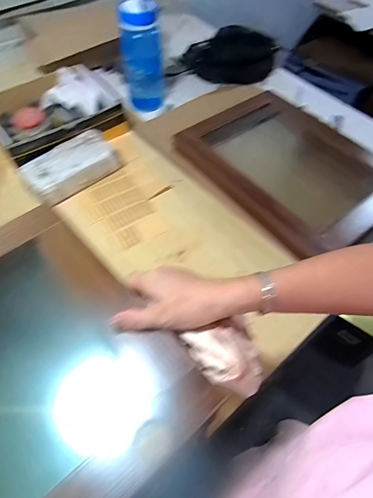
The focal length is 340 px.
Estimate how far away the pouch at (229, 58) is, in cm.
111.9
